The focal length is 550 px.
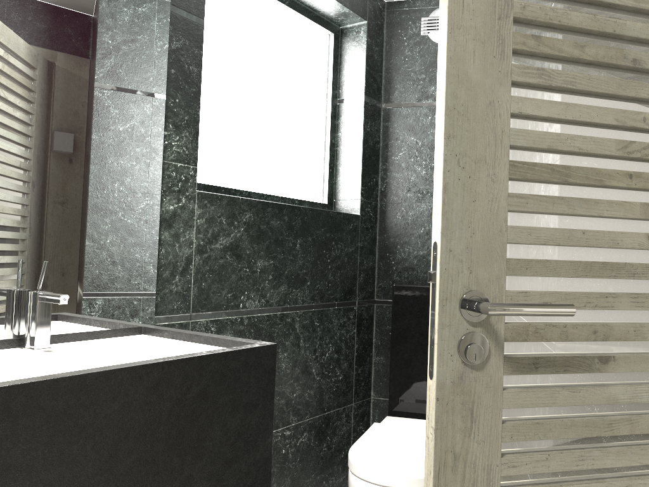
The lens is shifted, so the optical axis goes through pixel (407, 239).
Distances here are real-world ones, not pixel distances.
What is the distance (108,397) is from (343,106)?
2.23 metres

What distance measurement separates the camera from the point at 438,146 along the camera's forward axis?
43.3 inches

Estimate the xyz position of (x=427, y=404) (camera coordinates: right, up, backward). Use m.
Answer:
(0.04, -0.33, -1.10)

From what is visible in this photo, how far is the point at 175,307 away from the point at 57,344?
0.44 metres

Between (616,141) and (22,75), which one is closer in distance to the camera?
(616,141)

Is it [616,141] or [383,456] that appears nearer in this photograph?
[616,141]

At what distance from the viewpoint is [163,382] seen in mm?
1294

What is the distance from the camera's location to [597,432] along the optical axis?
1151 millimetres

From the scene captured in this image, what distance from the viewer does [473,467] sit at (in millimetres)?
1075

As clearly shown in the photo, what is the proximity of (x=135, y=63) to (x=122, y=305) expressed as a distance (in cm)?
80

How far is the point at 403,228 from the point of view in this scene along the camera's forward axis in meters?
3.13

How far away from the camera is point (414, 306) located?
285 cm

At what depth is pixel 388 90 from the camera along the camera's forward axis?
3181 millimetres

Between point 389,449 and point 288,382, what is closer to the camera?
point 389,449

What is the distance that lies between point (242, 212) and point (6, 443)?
137 cm

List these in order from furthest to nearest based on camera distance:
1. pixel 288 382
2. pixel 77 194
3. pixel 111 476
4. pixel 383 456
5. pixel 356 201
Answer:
1. pixel 356 201
2. pixel 288 382
3. pixel 383 456
4. pixel 77 194
5. pixel 111 476

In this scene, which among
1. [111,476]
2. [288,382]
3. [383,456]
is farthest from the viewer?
[288,382]

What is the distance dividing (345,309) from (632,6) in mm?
2079

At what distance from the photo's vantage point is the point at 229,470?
147 cm

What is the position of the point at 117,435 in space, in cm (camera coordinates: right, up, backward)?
(-63, -43, -120)

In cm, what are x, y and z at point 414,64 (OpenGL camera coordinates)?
(4, 100, -316)

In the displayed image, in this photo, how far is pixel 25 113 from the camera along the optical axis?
1555 millimetres

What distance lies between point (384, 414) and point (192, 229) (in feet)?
5.21
